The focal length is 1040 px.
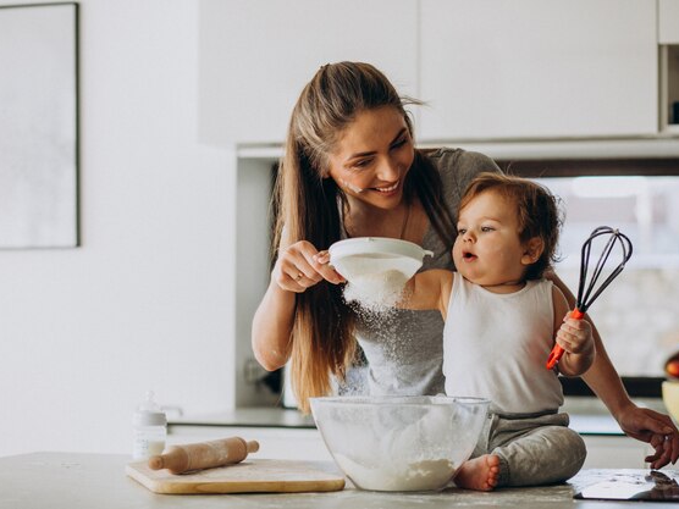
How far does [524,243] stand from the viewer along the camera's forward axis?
1587 mm

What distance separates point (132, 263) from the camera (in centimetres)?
299

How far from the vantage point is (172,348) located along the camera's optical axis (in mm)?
2951

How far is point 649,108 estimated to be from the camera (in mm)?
2583

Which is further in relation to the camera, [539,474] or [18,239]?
[18,239]

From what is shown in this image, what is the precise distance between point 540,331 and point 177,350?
1.65 meters

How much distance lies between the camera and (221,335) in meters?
2.92

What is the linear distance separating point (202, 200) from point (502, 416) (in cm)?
167

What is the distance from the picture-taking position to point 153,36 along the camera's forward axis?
3.02m

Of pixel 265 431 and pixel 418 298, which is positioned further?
pixel 265 431

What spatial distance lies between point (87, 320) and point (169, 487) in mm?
1869

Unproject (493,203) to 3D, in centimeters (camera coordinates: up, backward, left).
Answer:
(8, -159, -24)

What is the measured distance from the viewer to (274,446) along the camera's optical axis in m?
2.48

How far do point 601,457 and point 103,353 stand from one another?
4.76ft

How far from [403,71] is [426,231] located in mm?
968

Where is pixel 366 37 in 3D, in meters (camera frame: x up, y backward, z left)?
(0.56, -2.69, -0.07)

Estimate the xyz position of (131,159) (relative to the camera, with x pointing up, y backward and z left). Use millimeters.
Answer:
(275, -3008, 601)

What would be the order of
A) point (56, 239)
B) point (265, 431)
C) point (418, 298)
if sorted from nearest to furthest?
point (418, 298)
point (265, 431)
point (56, 239)

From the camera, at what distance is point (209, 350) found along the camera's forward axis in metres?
2.93

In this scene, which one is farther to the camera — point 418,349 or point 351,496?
point 418,349

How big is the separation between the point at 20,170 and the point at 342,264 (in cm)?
191

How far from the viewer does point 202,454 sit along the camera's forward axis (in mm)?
1343

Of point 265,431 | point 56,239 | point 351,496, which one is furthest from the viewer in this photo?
point 56,239
